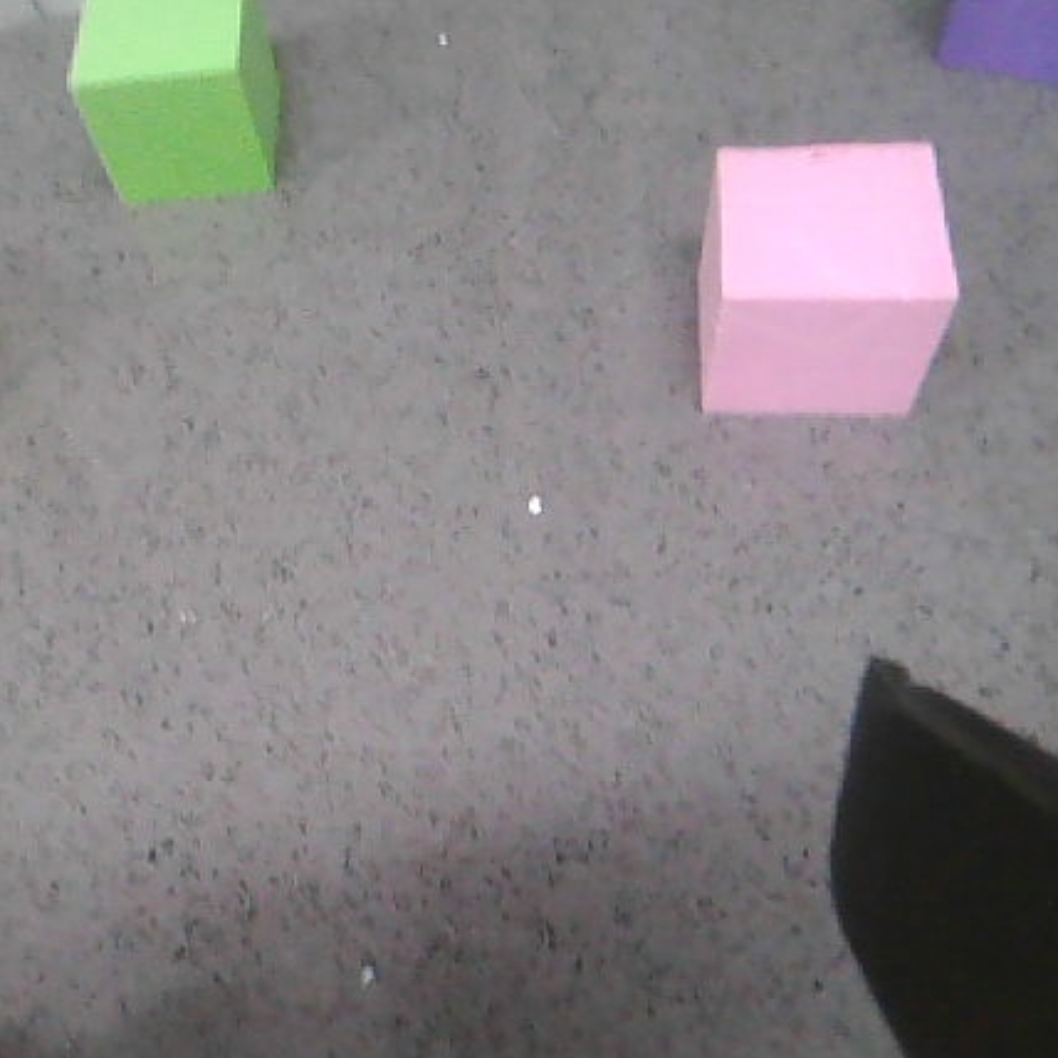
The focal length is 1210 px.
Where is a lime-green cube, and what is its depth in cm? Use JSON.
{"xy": [174, 67], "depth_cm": 41.9}
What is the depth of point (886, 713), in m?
0.092
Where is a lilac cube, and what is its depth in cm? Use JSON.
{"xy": [1034, 13], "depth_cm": 42.3}
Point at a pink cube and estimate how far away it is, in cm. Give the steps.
Pixel: (826, 278)
Edges: (829, 147), (829, 414)
Apparent size = 414 − 147 = 267 px
Real size ≈ 8.0 cm
Depth = focal length × real size ÷ apparent size = 1210 × 8.0 ÷ 267 = 36.3 cm
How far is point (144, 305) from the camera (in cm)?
44.5
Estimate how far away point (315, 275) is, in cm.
44.2
